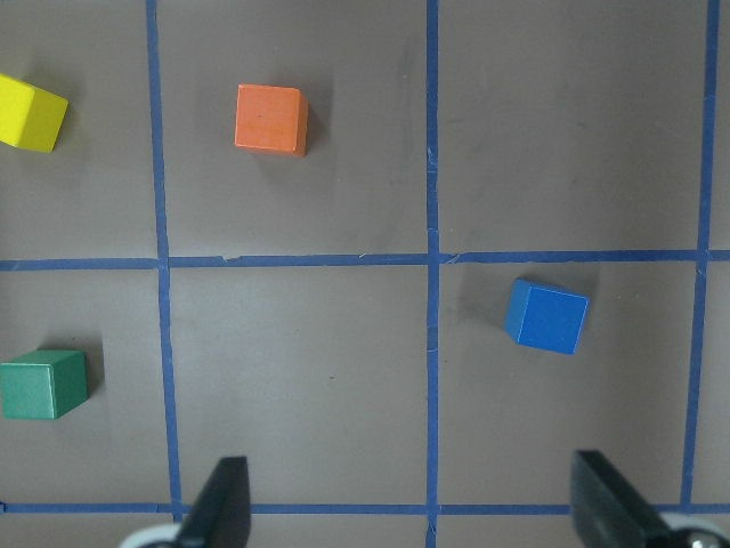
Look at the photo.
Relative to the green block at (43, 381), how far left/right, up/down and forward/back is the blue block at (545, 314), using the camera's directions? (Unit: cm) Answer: 41.8 centimetres right, 5.9 centimetres up, 2.2 centimetres back
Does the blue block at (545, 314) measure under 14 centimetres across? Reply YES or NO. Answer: YES
